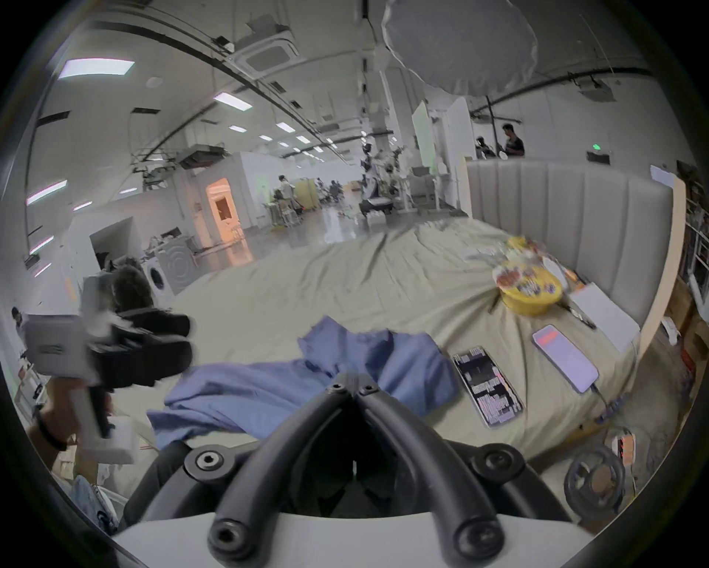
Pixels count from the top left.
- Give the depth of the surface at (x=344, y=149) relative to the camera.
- Relative to the camera, the surface at (x=344, y=149) sits at a depth of 622.8 cm.
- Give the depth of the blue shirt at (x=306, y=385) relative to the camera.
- Relative to the camera, the blue shirt at (x=306, y=385) sits at a depth of 35.8 cm.
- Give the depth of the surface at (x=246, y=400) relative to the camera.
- Relative to the camera, the surface at (x=246, y=400) sits at a depth of 33.0 cm.
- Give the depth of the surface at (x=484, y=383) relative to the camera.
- Relative to the camera, the surface at (x=484, y=383) sits at a depth of 27.9 cm.
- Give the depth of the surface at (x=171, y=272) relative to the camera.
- Relative to the camera, the surface at (x=171, y=272) sits at a depth of 201.7 cm.
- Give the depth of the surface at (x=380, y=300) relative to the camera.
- Relative to the camera, the surface at (x=380, y=300) sits at a depth of 57.3 cm.
